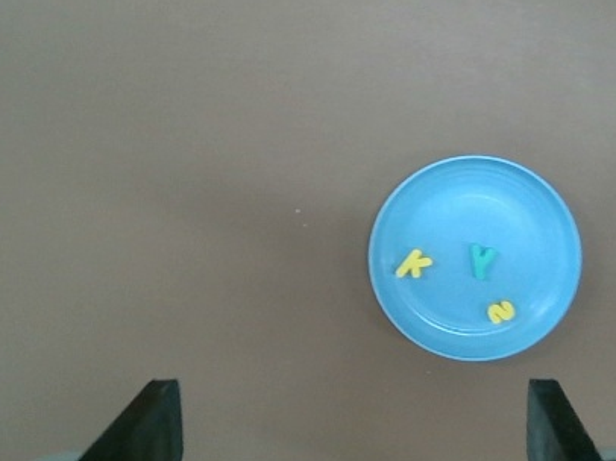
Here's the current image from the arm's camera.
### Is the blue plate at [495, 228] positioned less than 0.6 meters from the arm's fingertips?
Yes.

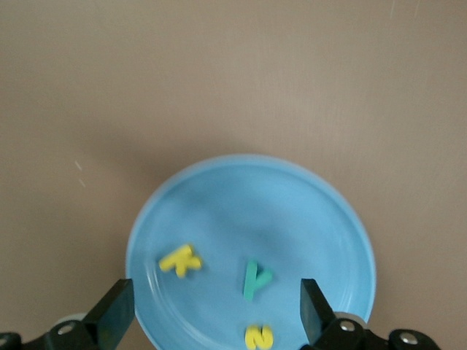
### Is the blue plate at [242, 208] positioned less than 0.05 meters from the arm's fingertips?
No.

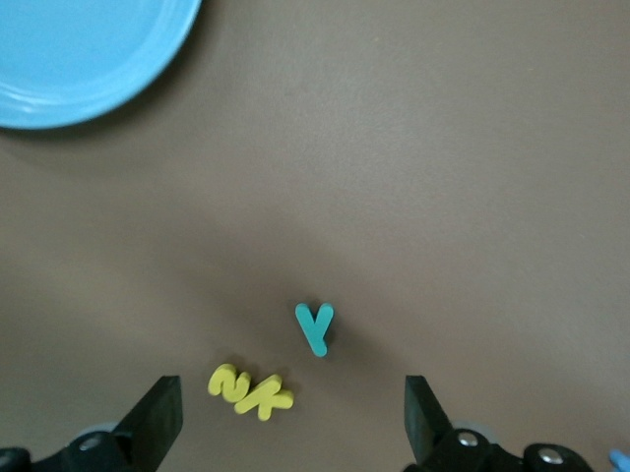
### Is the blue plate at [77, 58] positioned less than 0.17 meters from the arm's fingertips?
No.

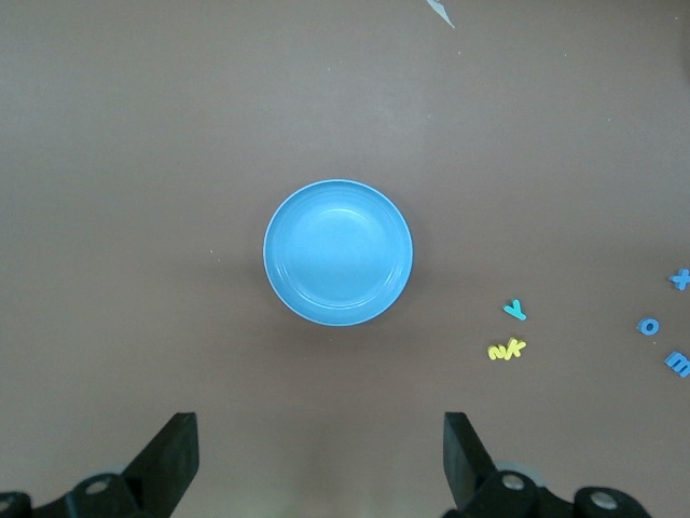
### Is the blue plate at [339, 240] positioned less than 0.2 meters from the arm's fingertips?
No.

